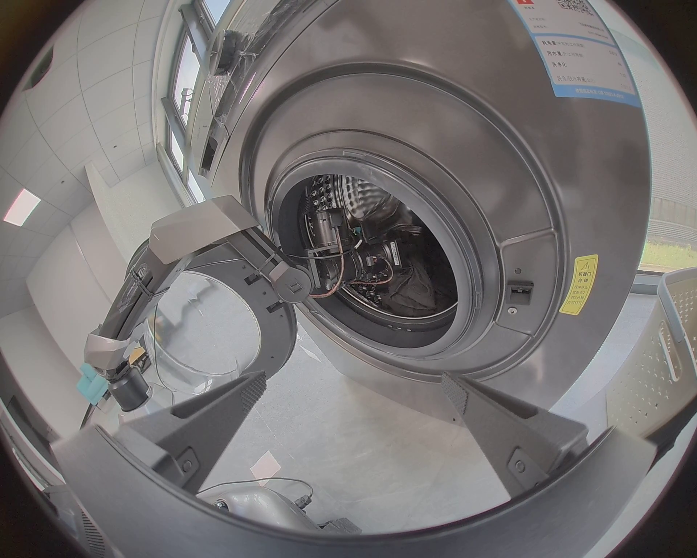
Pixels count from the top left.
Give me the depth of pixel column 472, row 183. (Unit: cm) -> It's 10.4 centimeters away.
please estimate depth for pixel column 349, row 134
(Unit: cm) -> It's 13.1 centimeters away.
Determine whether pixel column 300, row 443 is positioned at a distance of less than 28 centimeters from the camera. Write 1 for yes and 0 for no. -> 0
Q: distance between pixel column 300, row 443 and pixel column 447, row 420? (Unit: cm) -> Roughly 46.4 centimeters in a straight line.
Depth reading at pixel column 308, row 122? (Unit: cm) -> 13.9 centimeters.
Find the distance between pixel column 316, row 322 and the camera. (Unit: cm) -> Roughly 45.0 centimeters from the viewpoint.
